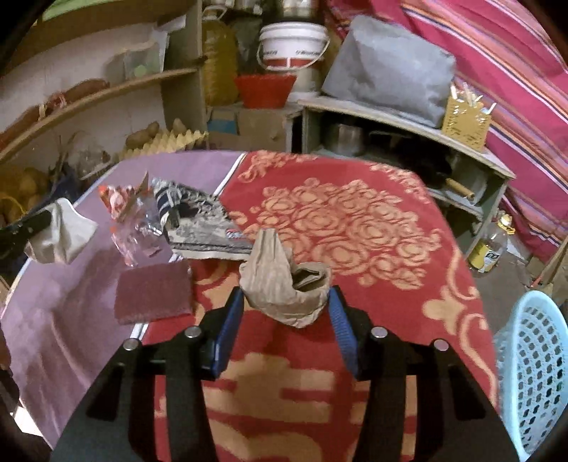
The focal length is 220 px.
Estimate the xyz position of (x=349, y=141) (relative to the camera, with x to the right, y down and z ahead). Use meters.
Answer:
(0.236, -0.338, 0.733)

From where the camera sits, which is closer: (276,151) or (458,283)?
(458,283)

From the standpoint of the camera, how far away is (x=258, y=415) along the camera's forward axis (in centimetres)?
10.7

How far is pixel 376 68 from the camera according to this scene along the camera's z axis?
1.718 ft

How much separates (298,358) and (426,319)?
120 mm

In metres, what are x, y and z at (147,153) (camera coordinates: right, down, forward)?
(-0.462, -0.266, 0.591)

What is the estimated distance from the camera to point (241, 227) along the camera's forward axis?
0.25 m

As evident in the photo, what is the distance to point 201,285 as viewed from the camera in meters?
0.19

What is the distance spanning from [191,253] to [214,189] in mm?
169

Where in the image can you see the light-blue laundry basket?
(533, 377)

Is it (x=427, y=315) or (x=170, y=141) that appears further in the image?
(x=170, y=141)

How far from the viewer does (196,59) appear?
0.52 meters

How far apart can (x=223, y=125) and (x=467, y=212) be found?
3.265 feet

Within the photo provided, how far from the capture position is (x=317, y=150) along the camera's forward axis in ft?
2.58

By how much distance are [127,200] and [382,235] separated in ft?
0.96

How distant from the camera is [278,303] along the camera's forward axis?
0.350 feet

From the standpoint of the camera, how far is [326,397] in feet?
0.39

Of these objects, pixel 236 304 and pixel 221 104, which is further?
pixel 221 104
